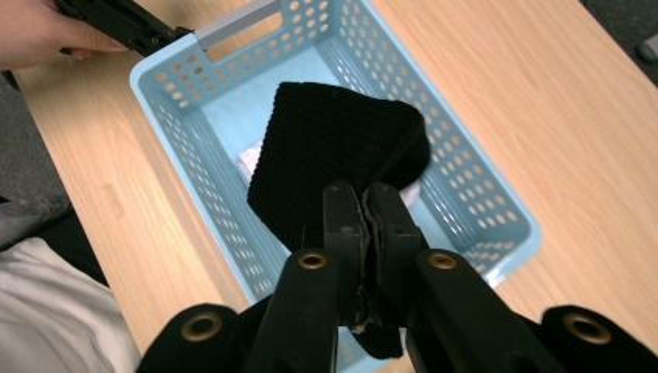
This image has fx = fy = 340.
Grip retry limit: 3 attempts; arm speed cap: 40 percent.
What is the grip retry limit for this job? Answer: 3 attempts
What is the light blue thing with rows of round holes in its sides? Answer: A plastic basket
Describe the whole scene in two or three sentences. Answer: A light blue perforated basket sits on a light wood-grain tabletop, with a black ribbed fabric item and something whitish beneath it. Black gripper jaws reach in from the bottom and pinch the fabric. At the upper left, a hand is next to another black device at the basket's handle, and pale clothing is visible at the lower left.
If I'm looking through this camera, how far away is the basket at pixel (497,226)? Answer: approximately 29.0 centimetres
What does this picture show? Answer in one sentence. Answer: A black gripper is holding a dark ribbed piece of fabric over a light blue plastic basket on a wooden table.
